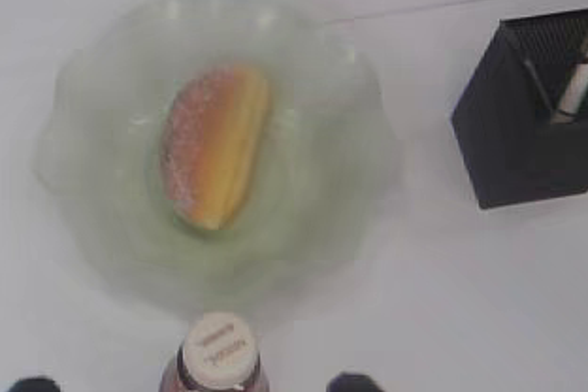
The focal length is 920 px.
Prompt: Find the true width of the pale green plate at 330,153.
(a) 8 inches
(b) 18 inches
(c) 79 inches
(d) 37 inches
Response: a

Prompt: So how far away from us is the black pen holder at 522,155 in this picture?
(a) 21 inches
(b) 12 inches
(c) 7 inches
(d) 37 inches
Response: a

